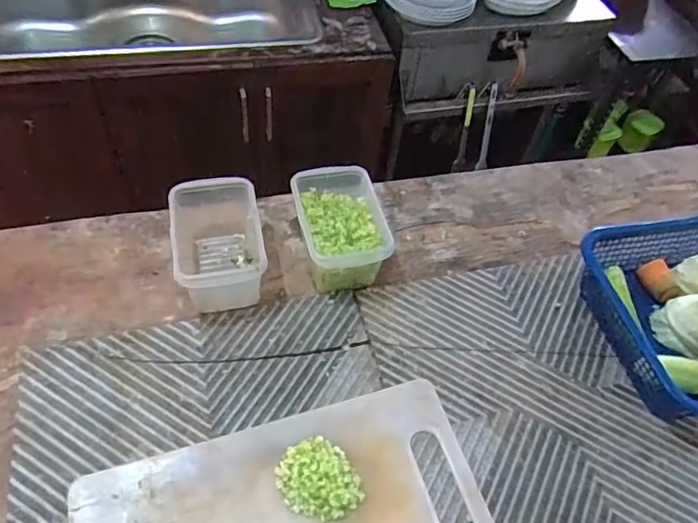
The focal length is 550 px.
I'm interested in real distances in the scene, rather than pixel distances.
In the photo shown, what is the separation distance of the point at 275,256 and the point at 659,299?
0.524 meters

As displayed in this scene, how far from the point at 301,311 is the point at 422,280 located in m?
0.172

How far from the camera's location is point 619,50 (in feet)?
4.481

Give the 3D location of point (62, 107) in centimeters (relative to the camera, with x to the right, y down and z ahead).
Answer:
(-61.7, -33.3, 119.7)

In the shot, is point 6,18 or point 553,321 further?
point 6,18

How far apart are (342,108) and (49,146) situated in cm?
66.5

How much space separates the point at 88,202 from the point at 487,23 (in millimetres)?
1056

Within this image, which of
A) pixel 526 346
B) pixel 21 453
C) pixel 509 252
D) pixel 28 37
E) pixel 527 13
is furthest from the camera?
pixel 28 37

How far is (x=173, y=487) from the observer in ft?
1.875

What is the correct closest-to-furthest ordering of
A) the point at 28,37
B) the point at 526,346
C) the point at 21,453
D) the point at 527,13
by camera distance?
the point at 21,453, the point at 526,346, the point at 527,13, the point at 28,37

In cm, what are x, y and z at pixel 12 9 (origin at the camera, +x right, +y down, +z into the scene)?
(-83.9, -62.9, 138.3)

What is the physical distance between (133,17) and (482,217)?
1.201 m

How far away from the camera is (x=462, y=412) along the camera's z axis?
645mm

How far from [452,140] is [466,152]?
0.469 ft

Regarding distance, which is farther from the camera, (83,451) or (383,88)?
(383,88)

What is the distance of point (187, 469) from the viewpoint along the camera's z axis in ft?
1.913

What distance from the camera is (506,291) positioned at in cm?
74.8

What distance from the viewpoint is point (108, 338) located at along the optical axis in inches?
26.41

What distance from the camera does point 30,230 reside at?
752 mm

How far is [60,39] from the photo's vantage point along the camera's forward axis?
1478 millimetres

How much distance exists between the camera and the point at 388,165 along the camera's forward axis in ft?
5.152

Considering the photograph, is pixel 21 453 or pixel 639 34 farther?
pixel 639 34

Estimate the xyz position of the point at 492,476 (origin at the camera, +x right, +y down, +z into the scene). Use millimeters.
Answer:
(156, 234, 605)
